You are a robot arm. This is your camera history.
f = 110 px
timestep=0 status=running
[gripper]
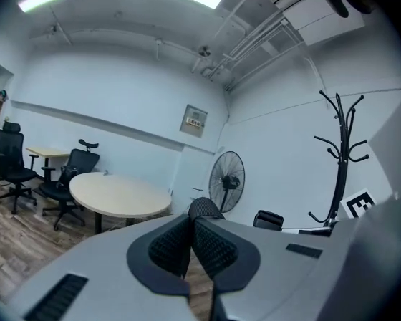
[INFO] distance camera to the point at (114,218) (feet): 4
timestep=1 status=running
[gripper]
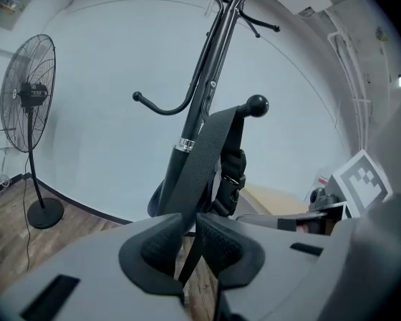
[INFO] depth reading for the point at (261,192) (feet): 3
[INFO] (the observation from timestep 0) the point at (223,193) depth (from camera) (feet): 5
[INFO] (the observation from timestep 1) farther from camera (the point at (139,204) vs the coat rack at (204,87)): point at (139,204)
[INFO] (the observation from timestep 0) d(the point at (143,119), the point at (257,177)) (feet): 7
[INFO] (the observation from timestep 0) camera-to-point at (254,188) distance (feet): 5
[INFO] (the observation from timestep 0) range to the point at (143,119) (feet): 6
